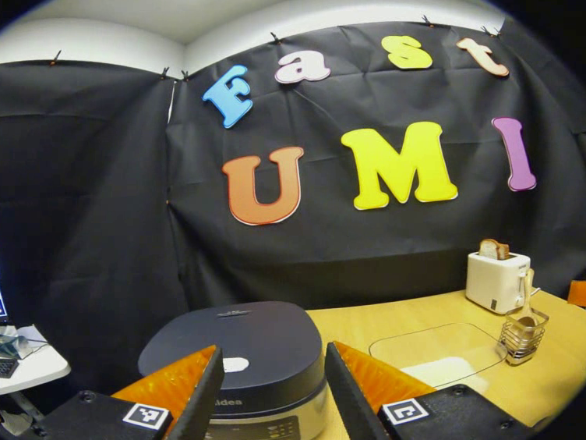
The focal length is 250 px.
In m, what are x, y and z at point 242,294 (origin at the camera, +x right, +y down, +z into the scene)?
(-0.181, 0.305, 0.845)

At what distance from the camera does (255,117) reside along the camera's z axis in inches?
34.74

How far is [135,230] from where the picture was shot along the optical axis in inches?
31.71

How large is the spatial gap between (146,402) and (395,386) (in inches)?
4.23

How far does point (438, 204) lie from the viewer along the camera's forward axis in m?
0.653

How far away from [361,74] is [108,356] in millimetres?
1487

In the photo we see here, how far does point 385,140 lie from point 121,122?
101.1 cm

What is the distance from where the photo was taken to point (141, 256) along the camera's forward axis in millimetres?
804

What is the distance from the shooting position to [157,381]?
7.9 cm

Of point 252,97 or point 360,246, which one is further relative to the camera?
point 252,97

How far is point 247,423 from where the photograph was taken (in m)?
0.133

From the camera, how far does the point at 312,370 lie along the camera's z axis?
0.165 m

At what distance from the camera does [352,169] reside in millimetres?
747

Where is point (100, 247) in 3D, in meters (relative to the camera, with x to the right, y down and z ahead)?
(-0.678, 0.092, 0.675)

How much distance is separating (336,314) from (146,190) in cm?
87.4

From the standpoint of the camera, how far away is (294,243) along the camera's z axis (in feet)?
2.569

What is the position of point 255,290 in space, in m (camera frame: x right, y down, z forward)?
(-0.131, 0.279, 0.823)

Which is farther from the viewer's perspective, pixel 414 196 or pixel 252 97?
pixel 252 97

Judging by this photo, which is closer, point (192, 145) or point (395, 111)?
point (395, 111)

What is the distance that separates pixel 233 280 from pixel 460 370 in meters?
0.771

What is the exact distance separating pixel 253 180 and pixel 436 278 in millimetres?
717
